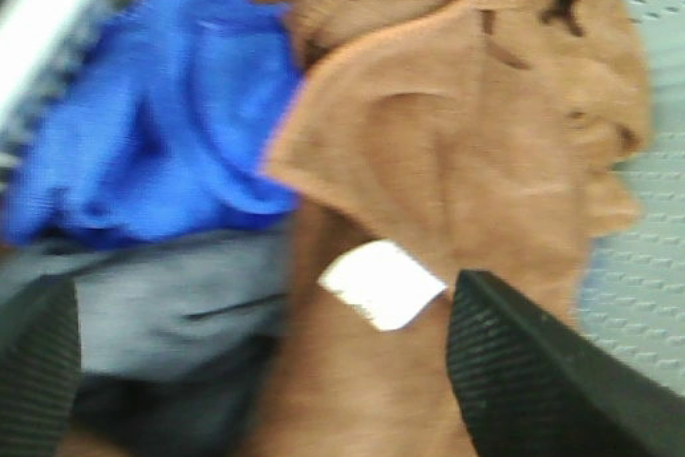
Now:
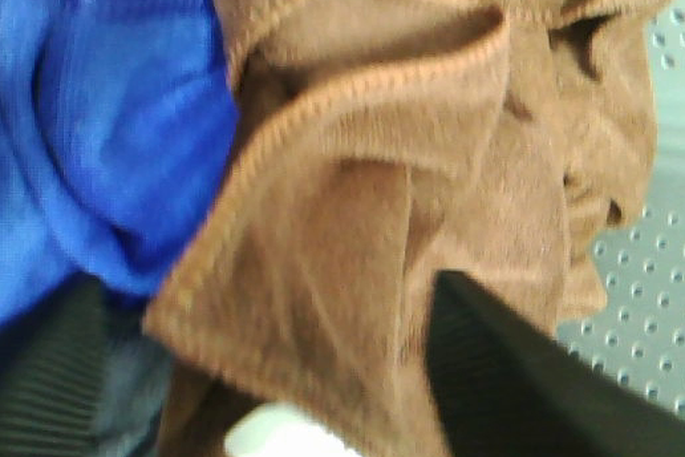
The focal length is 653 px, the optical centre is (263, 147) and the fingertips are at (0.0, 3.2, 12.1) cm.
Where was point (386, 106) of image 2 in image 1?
[397, 56]
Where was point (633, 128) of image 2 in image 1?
[624, 66]
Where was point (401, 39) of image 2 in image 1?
[401, 18]
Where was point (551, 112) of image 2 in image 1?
[550, 64]
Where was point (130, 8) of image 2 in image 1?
[232, 30]
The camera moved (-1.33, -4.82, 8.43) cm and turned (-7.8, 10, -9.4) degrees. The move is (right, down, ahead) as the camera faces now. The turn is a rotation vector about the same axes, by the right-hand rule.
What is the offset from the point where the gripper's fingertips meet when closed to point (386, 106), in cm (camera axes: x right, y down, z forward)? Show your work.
Same point in image 1: (397, 56)
Lens distortion: small
With the camera's turn undone = (397, 56) rotated by (7.8, -10, 9.4) degrees = (304, -19)
Shift in y = -19 - 106 = -125 px
Pixels from centre = -19 - 147 = -166 px
Depth = (focal length * move down - pixels from centre * move ahead) / shift = (653 * (-4.82) - (-166) * 8.43) / (-125) = (-3147.46 - (-1399.38)) / (-125) = -1748.08 / (-125) = 14.0 cm
Right of the camera = (x - centre x) * depth / focal length = (386 - 263) * 14.0 / 653 = 2.6 cm
Down from the camera = (y - centre y) * depth / focal length = (106 - 147) * 14.0 / 653 = -0.9 cm
Offset = (right, down, depth) - fingertips = (2.6, -0.9, 14.0) - (0.0, 3.2, 12.1) = (2.6, -4.1, 1.9) cm
Would the fingertips close on that exact spot? no
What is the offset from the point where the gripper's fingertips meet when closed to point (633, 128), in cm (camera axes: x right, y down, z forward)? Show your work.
Same point in image 1: (624, 66)
Lens distortion: small
With the camera's turn undone = (624, 66) rotated by (7.8, -10, 9.4) degrees = (507, 32)
Shift in x = 507 - 633 = -126 px
Pixels from centre = 507 - 263 = 244 px
Depth = (focal length * move right - pixels from centre * move ahead) / shift = (653 * (-1.33) - 244 * 8.43) / (-126) = (-868.49 - 2056.92) / (-126) = -2925.41 / (-126) = 23.2 cm
Right of the camera = (x - centre x) * depth / focal length = (633 - 263) * 23.2 / 653 = 13.1 cm
Down from the camera = (y - centre y) * depth / focal length = (128 - 147) * 23.2 / 653 = -0.7 cm
Offset = (right, down, depth) - fingertips = (13.1, -0.7, 23.2) - (0.0, 3.2, 12.1) = (13.1, -3.9, 11.1) cm
Would the fingertips close on that exact spot? no
